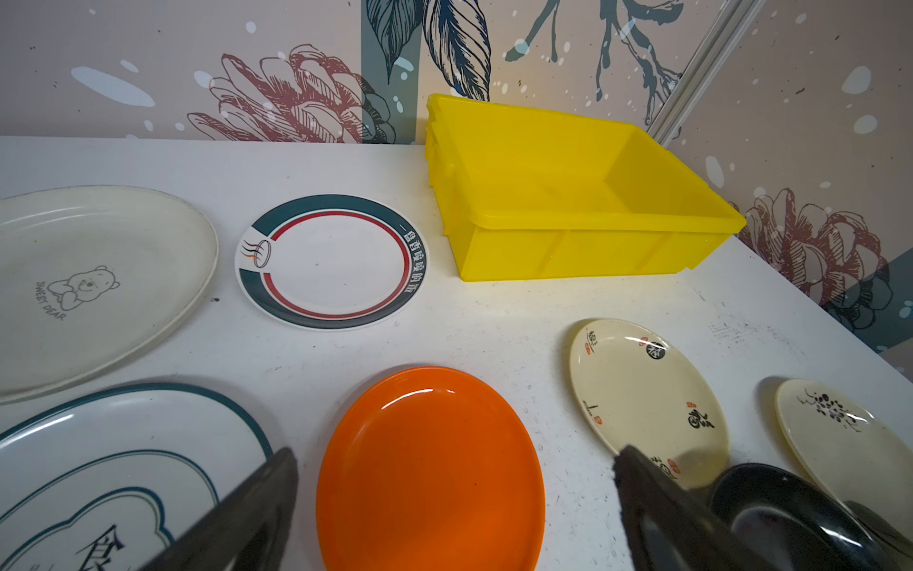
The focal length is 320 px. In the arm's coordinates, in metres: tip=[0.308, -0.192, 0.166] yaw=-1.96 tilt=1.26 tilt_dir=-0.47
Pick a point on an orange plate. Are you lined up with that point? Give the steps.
Orange plate: pixel (432, 490)
Where the gripper would land if lowered straight down: (397, 548)
Offset right in the picture ≈ 0.021 m
Offset up in the picture ≈ 0.030 m
Picture right, in the arm's axes = (cos(yaw), sin(yaw)) = (cos(-1.96), sin(-1.96)) = (-0.379, -0.925)
Picture up, in the arm's axes = (-sin(yaw), cos(yaw)) = (0.925, -0.379)
Move = offset right × picture right + offset up × picture up = 0.021 × (-0.379, -0.925) + 0.030 × (0.925, -0.379) = (0.020, -0.031) m
New position = tip + move = (0.308, -0.192) + (0.020, -0.031) = (0.328, -0.223) m
Length of the move = √(0.020² + (-0.031)²) = 0.037 m
Lined up (within 0.02 m)? 0.037 ≥ 0.02, so no
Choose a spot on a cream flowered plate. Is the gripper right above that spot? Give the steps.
Cream flowered plate: pixel (648, 403)
Where the gripper would land if lowered straight down: (397, 548)
Offset right in the picture ≈ 0.230 m
Offset up in the picture ≈ 0.107 m
Picture right, in the arm's axes = (cos(yaw), sin(yaw)) = (cos(-1.96), sin(-1.96)) = (-0.379, -0.925)
Picture up, in the arm's axes = (-sin(yaw), cos(yaw)) = (0.925, -0.379)
Move = offset right × picture right + offset up × picture up = 0.230 × (-0.379, -0.925) + 0.107 × (0.925, -0.379) = (0.012, -0.253) m
New position = tip + move = (0.308, -0.192) + (0.012, -0.253) = (0.320, -0.445) m
Length of the move = √(0.012² + (-0.253)²) = 0.253 m
Lined up (within 0.02 m)? 0.253 ≥ 0.02, so no
